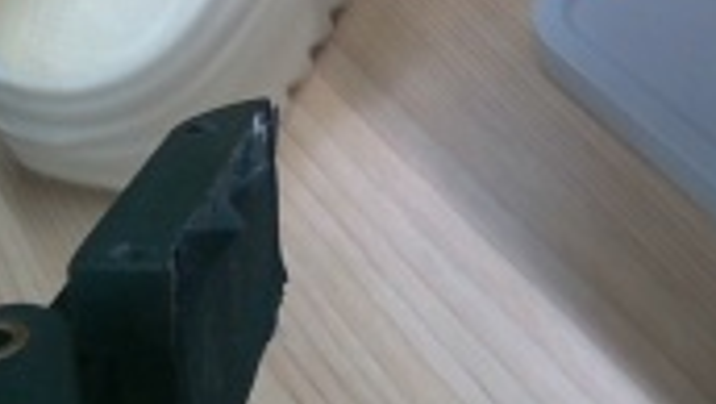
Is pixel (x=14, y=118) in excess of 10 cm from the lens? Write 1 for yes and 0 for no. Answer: 1
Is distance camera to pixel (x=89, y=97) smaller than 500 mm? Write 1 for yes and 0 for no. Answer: 1
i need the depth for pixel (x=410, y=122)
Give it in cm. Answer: 26.5 cm
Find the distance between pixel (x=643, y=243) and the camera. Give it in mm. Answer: 233 mm
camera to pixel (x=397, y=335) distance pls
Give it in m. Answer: 0.233 m
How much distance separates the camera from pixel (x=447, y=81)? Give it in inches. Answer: 10.6 in
